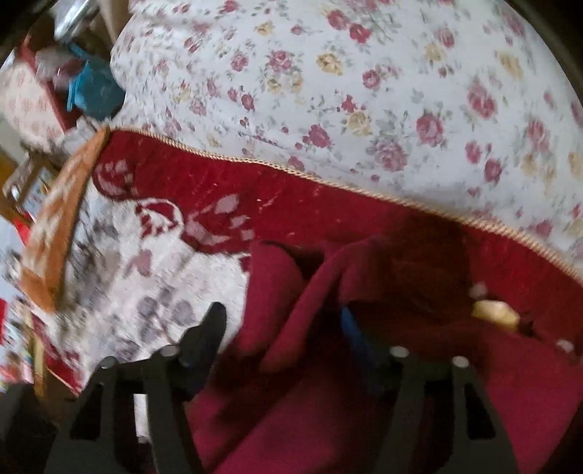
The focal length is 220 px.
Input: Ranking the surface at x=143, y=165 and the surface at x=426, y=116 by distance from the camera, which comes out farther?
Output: the surface at x=143, y=165
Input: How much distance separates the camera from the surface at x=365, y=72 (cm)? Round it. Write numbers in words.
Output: fourteen centimetres
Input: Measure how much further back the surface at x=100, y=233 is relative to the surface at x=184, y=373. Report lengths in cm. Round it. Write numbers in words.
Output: twenty-two centimetres
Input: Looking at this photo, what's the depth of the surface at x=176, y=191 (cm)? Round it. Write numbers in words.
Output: thirty-one centimetres
